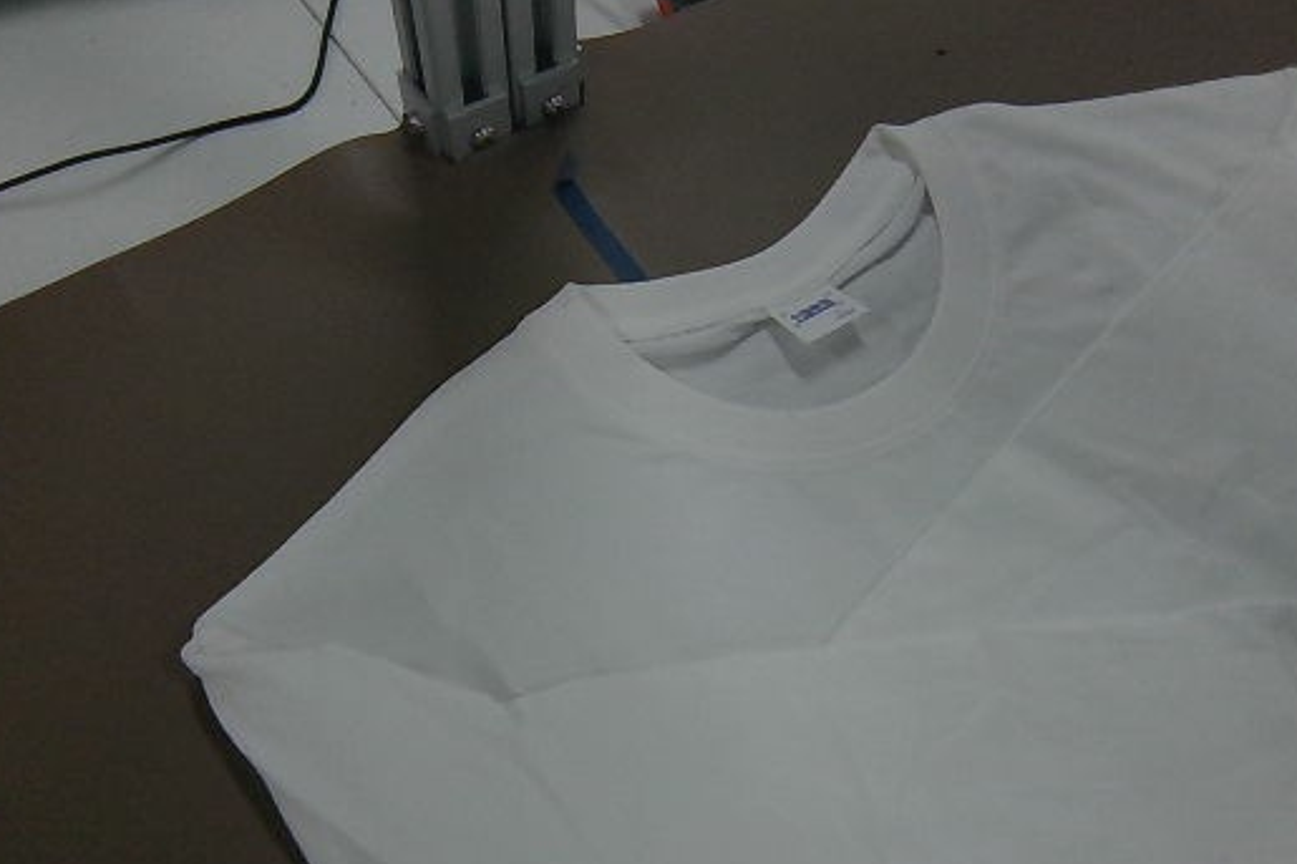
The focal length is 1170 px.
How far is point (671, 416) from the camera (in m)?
0.416
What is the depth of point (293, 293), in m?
0.428
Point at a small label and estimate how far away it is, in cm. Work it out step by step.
Location: (827, 308)
Opposite edges: (787, 327), (856, 300)
Span in pixels = √((856 - 787)² + (327 - 300)²) = 74 px
Physical span ≈ 2.9 cm
Depth = focal length · physical span / span in pixels = 1170 · 2.9 / 74 = 45.9 cm
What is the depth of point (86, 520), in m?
0.383
